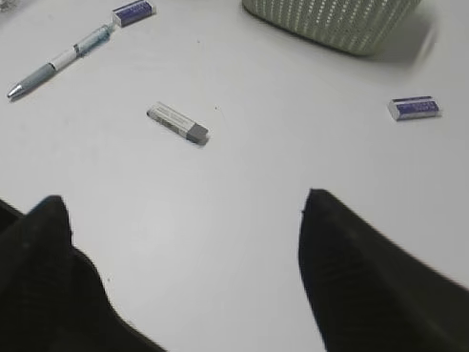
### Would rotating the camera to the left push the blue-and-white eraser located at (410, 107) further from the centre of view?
yes

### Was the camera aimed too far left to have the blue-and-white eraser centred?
yes

